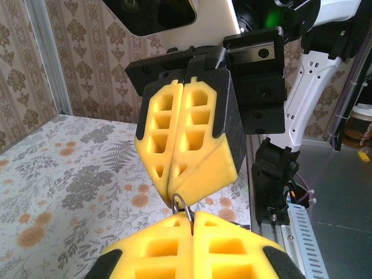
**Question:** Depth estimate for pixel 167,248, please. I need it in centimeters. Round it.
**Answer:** 7 cm or so.

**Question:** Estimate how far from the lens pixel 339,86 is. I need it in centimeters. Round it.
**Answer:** 71 cm.

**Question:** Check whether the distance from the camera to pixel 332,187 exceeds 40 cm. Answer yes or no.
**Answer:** Yes.

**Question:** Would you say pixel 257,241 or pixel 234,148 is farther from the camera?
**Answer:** My answer is pixel 234,148.

